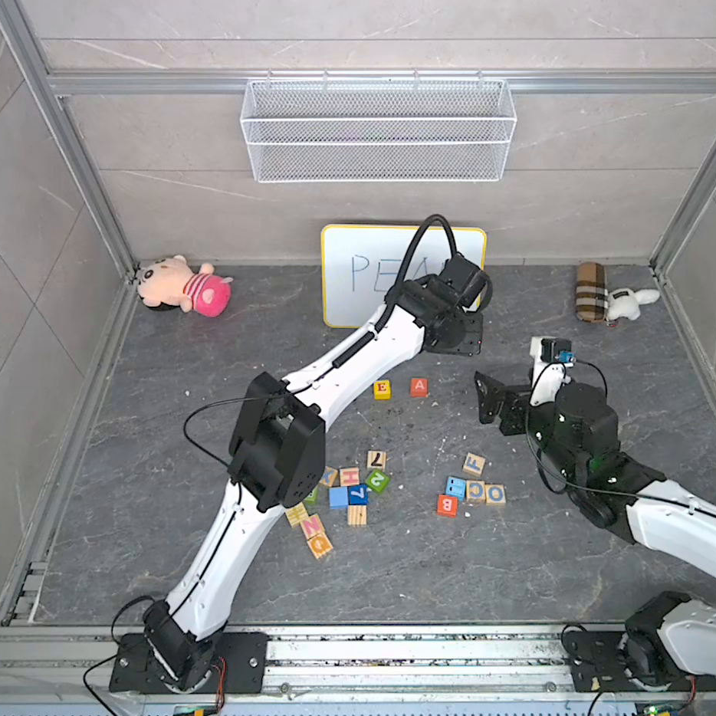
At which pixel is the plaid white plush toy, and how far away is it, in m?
(594, 303), 1.119 m
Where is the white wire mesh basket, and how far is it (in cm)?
(292, 139), 95.5 cm
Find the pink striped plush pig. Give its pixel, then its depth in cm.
(164, 283), 110.0 cm
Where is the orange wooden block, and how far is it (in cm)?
(320, 545), 84.2 cm
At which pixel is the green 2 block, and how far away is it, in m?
(377, 481), 0.906 m
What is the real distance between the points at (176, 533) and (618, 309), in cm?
91.2
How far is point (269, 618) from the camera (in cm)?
79.3
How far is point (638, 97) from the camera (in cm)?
97.0
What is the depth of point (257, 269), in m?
1.237
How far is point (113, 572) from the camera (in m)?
0.835
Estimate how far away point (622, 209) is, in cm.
116.6
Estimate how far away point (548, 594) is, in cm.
81.1
